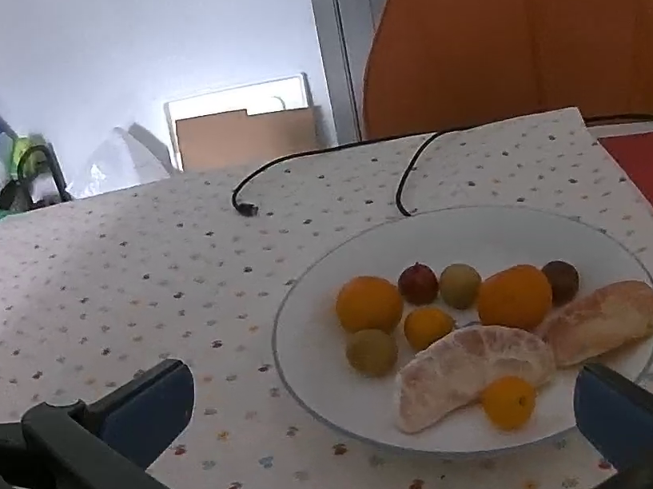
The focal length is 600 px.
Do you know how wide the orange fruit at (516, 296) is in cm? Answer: Approximately 4.1 cm.
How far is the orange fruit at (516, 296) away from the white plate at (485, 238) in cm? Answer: Approximately 7.9 cm.
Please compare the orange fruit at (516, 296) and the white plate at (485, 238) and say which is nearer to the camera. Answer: The orange fruit.
